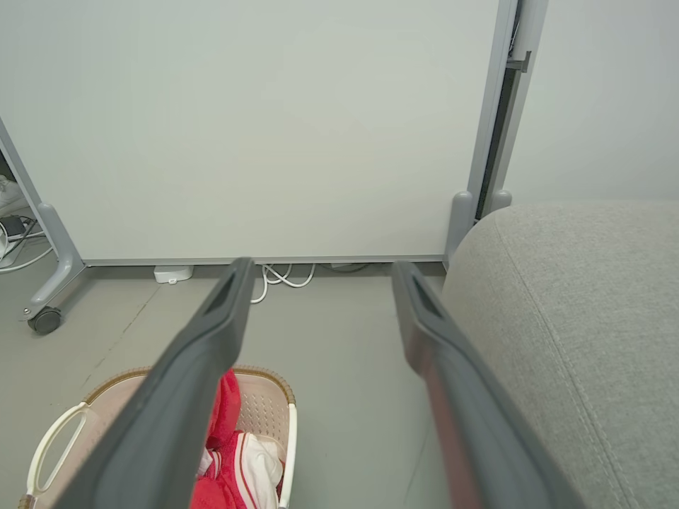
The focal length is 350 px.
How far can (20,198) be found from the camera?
1.317m

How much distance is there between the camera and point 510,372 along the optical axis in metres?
0.304

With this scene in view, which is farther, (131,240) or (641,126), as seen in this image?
(131,240)

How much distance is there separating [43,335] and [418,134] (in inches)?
36.58

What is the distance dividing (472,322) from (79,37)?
30.87 inches

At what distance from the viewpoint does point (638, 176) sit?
691 mm

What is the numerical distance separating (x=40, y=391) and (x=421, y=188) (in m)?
0.856

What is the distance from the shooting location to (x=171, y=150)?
683 millimetres

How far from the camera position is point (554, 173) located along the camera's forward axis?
0.702 m

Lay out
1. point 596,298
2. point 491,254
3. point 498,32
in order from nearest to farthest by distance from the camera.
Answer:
point 596,298 < point 491,254 < point 498,32

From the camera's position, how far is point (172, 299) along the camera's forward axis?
83.3 cm

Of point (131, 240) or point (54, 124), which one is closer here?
point (54, 124)

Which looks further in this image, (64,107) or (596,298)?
(64,107)

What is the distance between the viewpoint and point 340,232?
788 mm

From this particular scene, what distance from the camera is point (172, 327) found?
0.751 m

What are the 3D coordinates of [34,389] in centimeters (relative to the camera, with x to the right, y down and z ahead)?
(-59.5, 26.5, 62.6)

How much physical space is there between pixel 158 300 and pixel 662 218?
0.938 metres

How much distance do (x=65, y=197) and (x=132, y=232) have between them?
161 mm

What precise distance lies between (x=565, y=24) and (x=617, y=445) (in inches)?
24.90

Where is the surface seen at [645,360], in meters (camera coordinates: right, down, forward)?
(0.214, 0.074, 0.240)

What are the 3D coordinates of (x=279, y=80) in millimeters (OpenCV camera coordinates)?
(-108, -313, 608)

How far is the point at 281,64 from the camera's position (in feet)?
1.948

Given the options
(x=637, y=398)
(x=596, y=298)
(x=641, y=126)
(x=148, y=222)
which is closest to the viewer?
(x=637, y=398)
